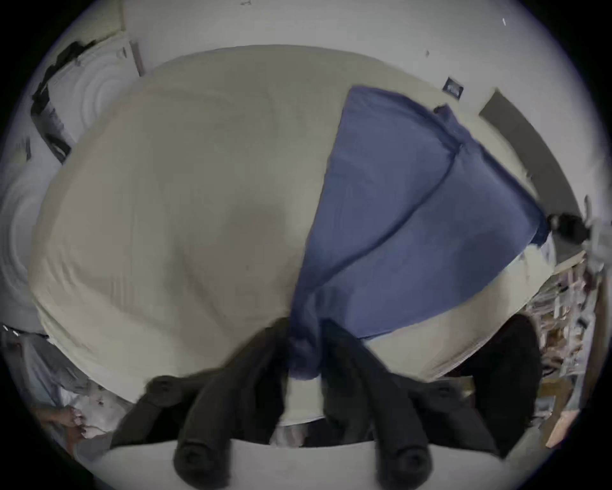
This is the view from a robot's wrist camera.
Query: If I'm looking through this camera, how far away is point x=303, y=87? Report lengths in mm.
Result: ~213mm
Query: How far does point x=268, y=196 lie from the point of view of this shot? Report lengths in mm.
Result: ~145mm
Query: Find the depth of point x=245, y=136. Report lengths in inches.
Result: ~6.4in
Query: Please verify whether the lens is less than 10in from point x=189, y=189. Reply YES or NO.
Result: YES
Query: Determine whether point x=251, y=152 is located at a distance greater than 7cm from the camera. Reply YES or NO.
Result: YES
